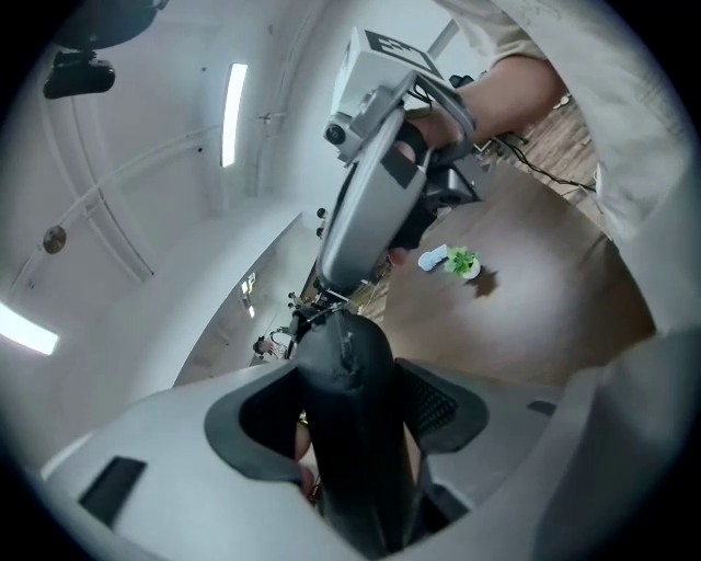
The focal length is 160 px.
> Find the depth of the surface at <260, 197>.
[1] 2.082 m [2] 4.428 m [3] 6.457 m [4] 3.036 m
4
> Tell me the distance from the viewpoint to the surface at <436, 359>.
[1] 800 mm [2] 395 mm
2
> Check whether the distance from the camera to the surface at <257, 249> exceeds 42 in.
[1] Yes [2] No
1
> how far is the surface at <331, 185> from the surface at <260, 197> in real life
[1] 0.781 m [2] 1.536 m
2
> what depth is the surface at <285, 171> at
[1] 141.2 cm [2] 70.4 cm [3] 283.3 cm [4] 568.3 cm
3
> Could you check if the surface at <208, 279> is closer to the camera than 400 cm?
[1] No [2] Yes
2
